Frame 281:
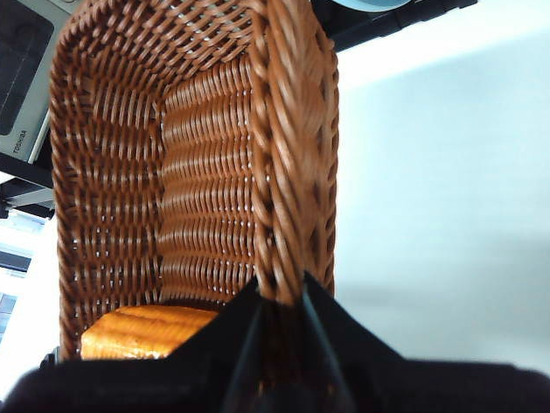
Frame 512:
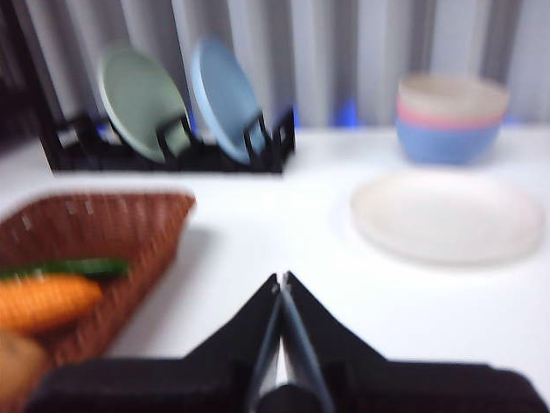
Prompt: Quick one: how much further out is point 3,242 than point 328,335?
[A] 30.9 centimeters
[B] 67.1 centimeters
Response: A

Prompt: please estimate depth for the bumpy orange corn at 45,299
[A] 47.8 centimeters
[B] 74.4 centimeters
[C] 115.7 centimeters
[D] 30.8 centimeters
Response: D

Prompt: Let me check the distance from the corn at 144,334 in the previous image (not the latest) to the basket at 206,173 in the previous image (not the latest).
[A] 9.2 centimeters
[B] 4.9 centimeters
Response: A

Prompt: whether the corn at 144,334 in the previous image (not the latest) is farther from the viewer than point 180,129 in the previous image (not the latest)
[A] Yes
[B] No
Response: B

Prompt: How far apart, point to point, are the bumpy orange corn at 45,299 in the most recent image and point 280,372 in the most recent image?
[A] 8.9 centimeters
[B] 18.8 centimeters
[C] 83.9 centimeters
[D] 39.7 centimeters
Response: B

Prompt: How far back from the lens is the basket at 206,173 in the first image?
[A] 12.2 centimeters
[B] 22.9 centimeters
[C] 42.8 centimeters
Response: B

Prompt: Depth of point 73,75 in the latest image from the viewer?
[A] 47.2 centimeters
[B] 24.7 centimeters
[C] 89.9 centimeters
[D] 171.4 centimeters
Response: C

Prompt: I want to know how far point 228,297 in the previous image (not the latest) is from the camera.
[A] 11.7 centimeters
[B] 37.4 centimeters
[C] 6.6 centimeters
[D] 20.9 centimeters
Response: D

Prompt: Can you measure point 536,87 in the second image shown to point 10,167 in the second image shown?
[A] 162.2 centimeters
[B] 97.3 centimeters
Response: B

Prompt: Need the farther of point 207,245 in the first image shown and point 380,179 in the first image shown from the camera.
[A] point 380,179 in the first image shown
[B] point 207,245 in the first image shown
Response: A

